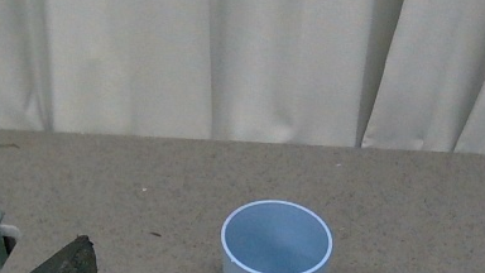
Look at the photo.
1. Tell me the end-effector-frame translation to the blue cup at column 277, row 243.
right 0.8 cm, then down 19.4 cm, then forward 24.4 cm
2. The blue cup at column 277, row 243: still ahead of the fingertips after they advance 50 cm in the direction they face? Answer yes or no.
no
